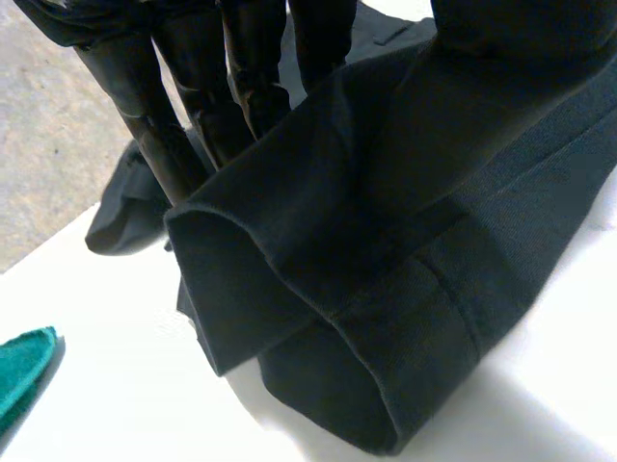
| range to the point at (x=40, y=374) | 27cm |
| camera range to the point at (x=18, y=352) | 26cm |
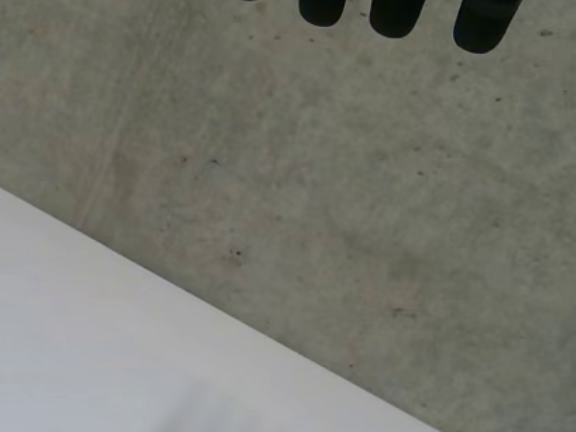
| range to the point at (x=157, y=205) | 70cm |
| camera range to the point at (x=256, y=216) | 69cm |
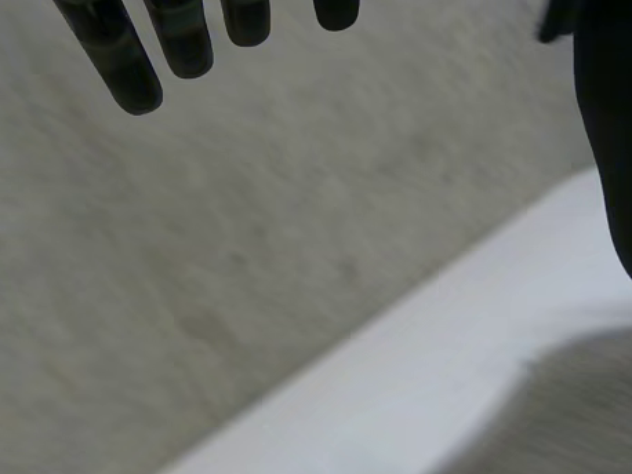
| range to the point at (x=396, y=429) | 39cm |
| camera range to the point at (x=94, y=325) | 55cm |
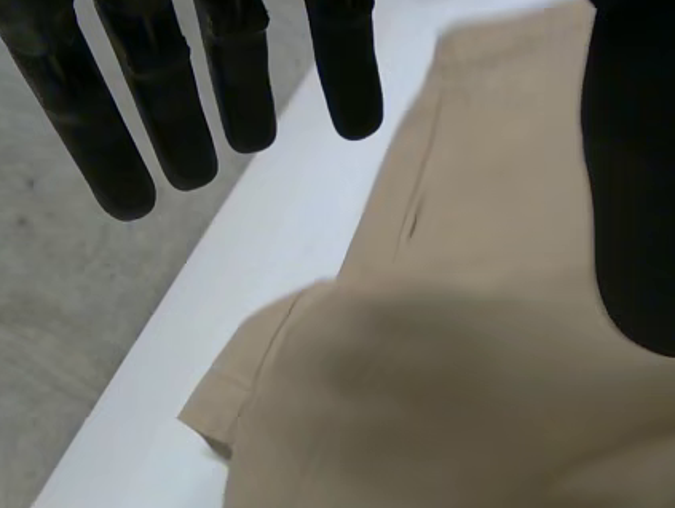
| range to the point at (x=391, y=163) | 46cm |
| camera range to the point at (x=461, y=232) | 34cm |
